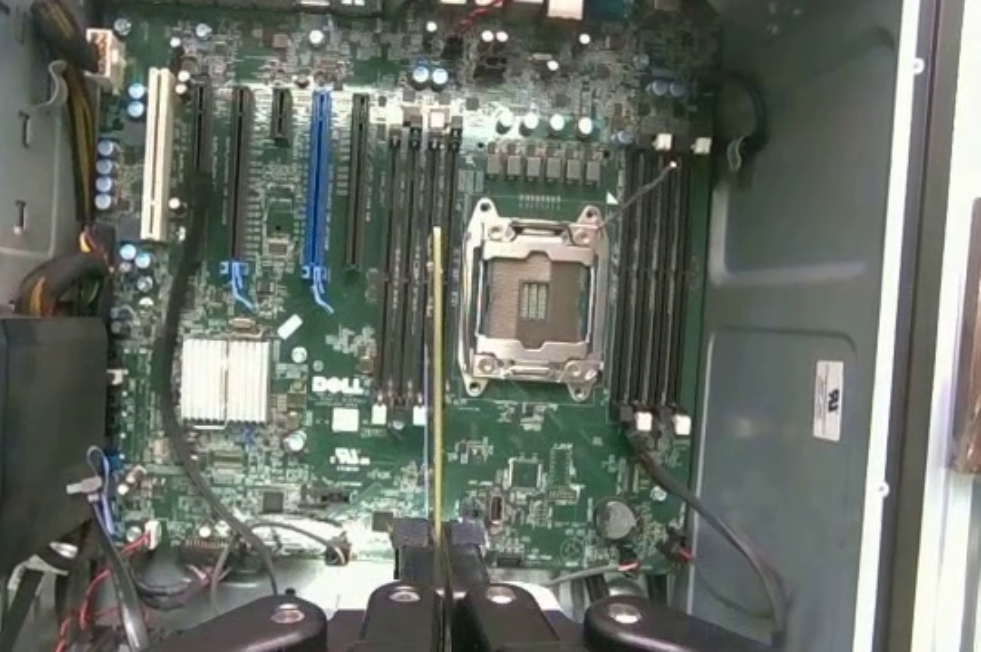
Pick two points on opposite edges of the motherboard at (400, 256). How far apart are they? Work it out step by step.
True span ≈ 28.9 cm
Opposite edges: (387, 557), (411, 8)
Span in the image = √((411 − 387)² + (557 − 8)²) = 550 px
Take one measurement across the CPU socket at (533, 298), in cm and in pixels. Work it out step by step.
True span ≈ 8.4 cm
Opposite edges: (529, 380), (537, 219)
Span in the image = √((537 − 529)² + (380 − 219)²) = 161 px
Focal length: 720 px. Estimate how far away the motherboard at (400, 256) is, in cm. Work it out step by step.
Distance from the camera = focal length × true span ÷ span in the image = 720 × 28.9 ÷ 550 = 37.8 cm
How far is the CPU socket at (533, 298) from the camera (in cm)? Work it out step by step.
Distance from the camera = focal length × true span ÷ span in the image = 720 × 8.4 ÷ 161 = 37.6 cm
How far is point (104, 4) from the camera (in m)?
0.366
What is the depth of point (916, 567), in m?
0.228
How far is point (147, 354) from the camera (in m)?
0.374
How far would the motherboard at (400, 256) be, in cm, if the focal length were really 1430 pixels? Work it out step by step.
Distance from the camera = focal length × true span ÷ span in the image = 1430 × 28.9 ÷ 550 = 75.1 cm
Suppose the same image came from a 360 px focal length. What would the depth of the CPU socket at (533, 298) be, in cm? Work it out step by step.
Distance from the camera = focal length × true span ÷ span in the image = 360 × 8.4 ÷ 161 = 18.8 cm
